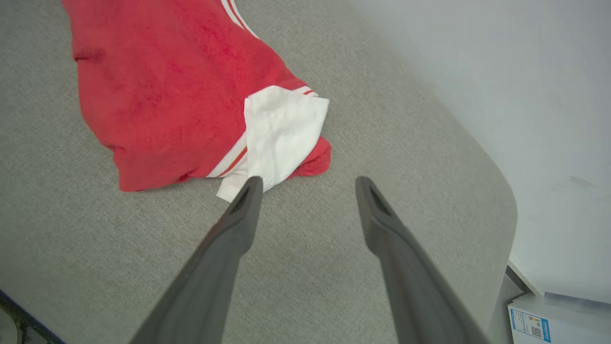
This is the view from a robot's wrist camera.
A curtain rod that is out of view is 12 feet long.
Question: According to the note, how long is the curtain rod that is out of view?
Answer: 12 feet

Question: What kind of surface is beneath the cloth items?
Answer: a plain grey, fabric-like surface

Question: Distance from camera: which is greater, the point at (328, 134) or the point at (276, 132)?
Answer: The point at (328, 134)

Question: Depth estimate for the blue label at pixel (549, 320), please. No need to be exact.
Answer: 665 mm

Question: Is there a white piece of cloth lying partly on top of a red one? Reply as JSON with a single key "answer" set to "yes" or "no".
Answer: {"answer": "yes"}

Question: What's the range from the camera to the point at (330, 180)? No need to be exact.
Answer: 259 mm

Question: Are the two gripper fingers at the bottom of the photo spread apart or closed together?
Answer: spread apart

